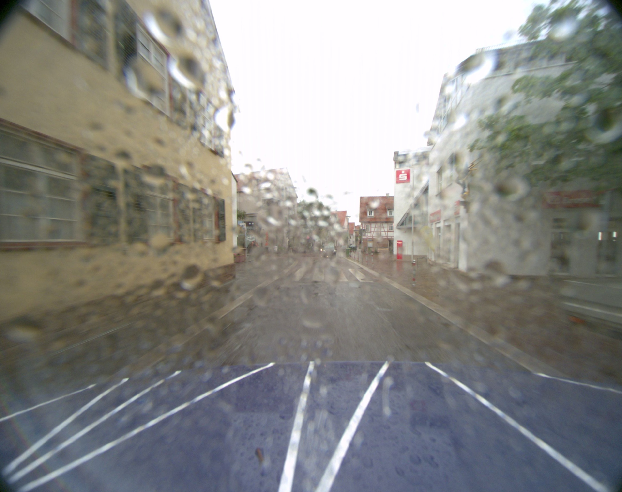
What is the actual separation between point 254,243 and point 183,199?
33.4m

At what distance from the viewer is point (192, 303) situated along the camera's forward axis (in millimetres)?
6019

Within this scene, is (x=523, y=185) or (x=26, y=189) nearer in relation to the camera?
(x=26, y=189)

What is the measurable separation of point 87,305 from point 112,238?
117 cm

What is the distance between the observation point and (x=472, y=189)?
958cm

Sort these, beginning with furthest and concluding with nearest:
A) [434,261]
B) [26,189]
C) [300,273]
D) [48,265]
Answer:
[434,261] > [300,273] > [26,189] > [48,265]

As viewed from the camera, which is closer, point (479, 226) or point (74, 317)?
point (74, 317)

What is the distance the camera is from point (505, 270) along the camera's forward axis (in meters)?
9.34

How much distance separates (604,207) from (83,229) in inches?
481

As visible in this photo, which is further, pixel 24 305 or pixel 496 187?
pixel 496 187

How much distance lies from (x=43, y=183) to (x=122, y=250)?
143cm

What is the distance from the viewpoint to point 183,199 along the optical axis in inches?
248

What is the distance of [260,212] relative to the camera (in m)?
40.4

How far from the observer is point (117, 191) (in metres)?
4.25

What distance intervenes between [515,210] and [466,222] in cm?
173

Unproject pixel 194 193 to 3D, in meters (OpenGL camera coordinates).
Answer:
(-3.42, 1.52, -6.61)

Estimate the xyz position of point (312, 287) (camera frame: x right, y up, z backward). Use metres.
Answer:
(0.03, -1.50, -7.97)

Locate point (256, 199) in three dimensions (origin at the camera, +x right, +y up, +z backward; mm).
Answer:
(-9828, 8409, -40675)

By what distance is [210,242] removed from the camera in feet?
25.9

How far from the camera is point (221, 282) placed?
814 centimetres

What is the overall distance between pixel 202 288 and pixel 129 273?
2.52m

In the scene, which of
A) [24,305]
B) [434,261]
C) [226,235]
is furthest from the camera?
[434,261]

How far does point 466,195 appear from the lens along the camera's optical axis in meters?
9.36
